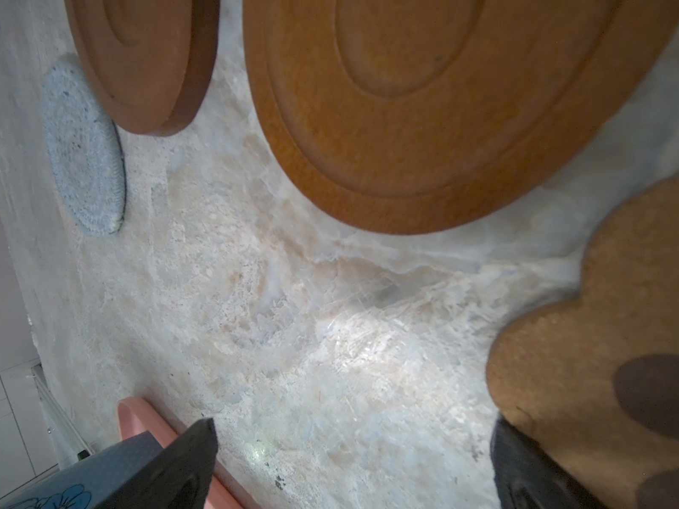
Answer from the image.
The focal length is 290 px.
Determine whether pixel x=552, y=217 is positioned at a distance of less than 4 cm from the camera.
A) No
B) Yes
A)
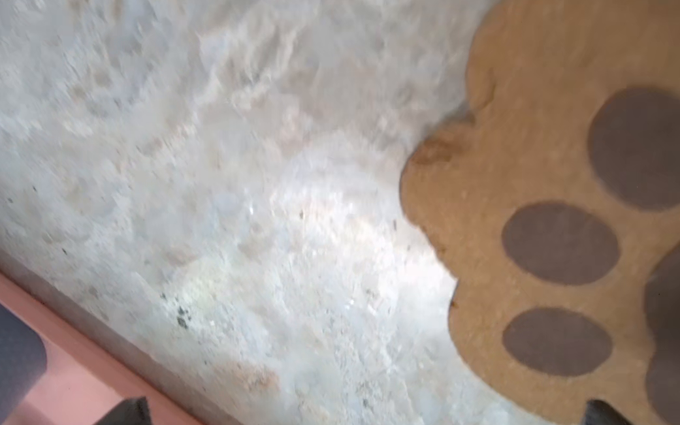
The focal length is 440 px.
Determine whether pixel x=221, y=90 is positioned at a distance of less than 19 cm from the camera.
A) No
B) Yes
B)
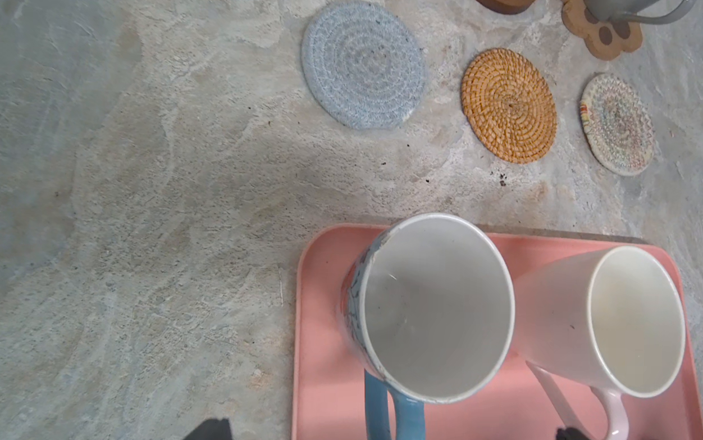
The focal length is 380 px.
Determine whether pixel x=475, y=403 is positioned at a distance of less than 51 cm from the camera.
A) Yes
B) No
A)
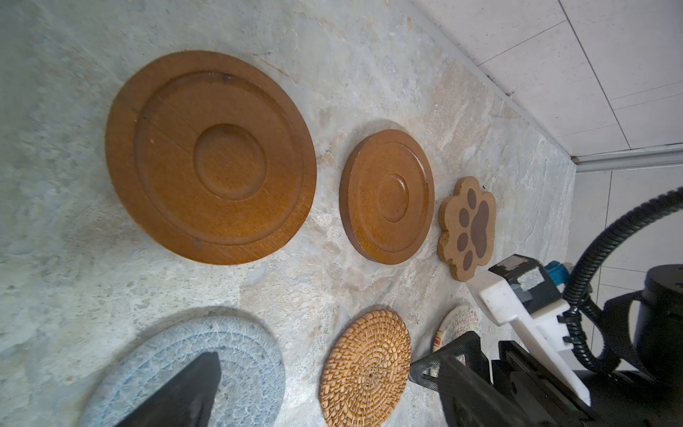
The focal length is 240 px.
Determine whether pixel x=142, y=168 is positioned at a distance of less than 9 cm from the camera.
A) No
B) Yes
A)
